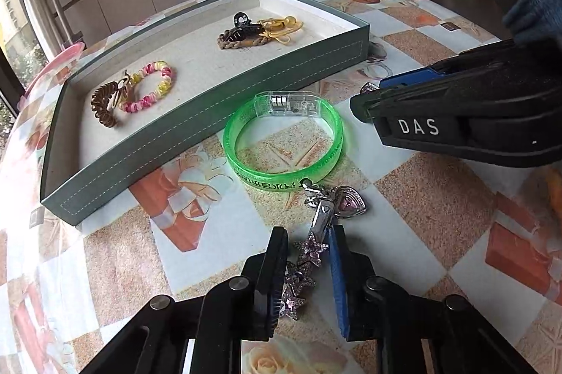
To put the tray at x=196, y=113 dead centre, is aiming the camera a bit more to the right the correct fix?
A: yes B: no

B

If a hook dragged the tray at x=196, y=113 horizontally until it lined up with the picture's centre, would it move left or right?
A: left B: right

B

